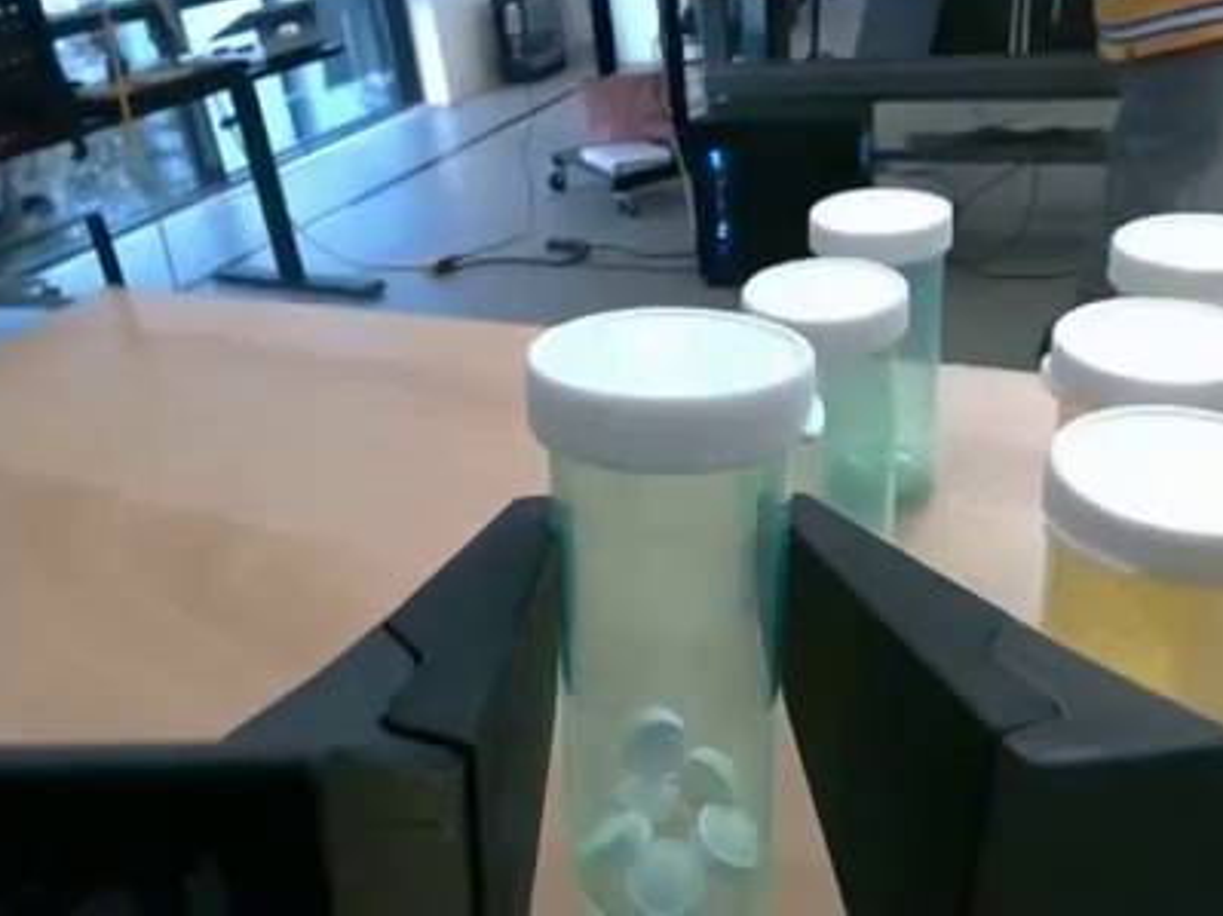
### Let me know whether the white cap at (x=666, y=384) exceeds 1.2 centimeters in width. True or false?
True

